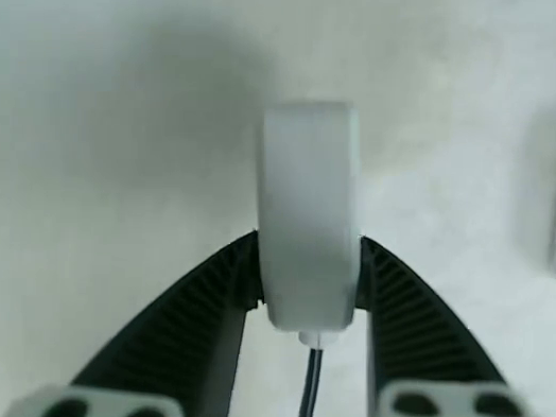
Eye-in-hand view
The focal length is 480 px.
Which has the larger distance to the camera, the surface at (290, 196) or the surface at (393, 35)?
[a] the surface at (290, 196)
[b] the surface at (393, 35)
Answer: b
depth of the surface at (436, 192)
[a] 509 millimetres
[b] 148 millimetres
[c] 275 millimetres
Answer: b
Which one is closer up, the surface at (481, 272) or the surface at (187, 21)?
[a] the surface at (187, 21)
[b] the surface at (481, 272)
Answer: a
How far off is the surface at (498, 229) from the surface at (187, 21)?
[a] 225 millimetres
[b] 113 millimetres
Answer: b
